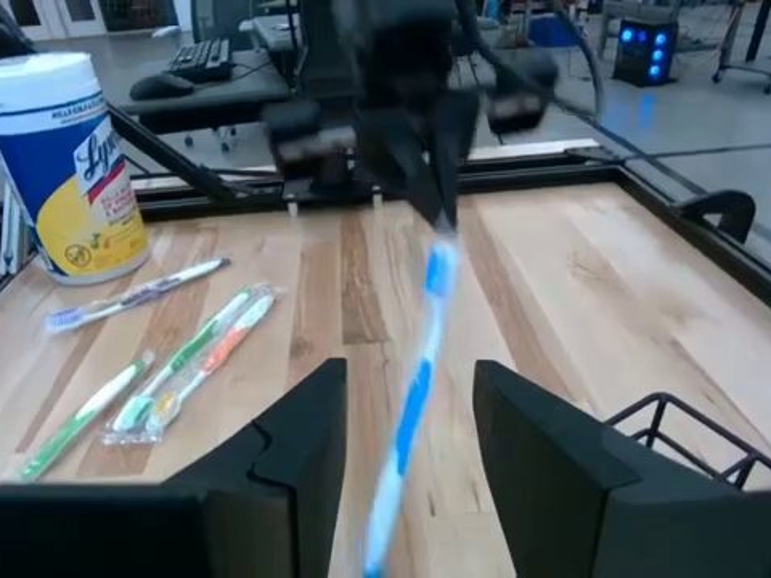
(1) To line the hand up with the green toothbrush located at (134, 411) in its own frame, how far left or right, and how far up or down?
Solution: left: 0.173 m; down: 0.155 m
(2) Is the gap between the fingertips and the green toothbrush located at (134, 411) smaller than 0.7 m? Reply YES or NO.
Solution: YES
